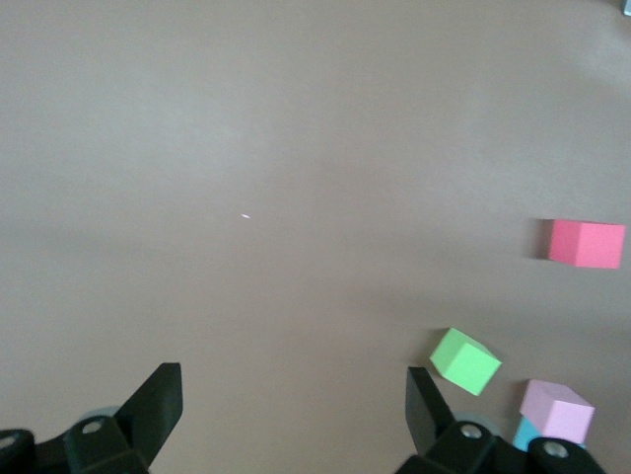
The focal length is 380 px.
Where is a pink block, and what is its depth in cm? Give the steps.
Position in the image: (582, 244)
Edge pixels: (584, 265), (588, 222)
Size in the image = √((588 - 584)² + (265 - 222)²) = 43 px
Real size ≈ 5.9 cm
Distance from the camera = focal length × real size / size in the image = 380 × 5.9 / 43 = 52.1 cm
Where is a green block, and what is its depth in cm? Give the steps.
Position in the image: (460, 359)
Edge pixels: (451, 381), (477, 342)
Size in the image = √((477 - 451)² + (381 - 342)²) = 47 px
Real size ≈ 6.8 cm
Distance from the camera = focal length × real size / size in the image = 380 × 6.8 / 47 = 55.0 cm
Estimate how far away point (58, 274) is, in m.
0.574
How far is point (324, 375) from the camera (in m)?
0.601
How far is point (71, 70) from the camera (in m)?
0.535
